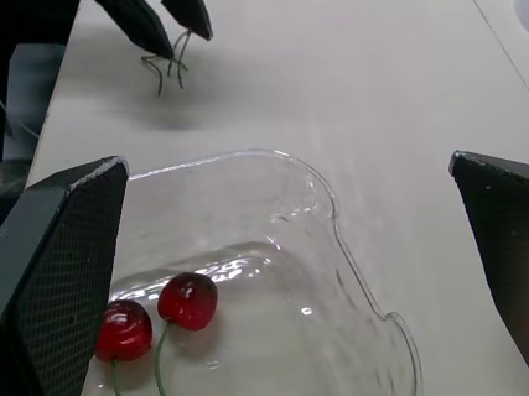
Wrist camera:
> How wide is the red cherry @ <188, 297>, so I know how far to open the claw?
1.1 inches
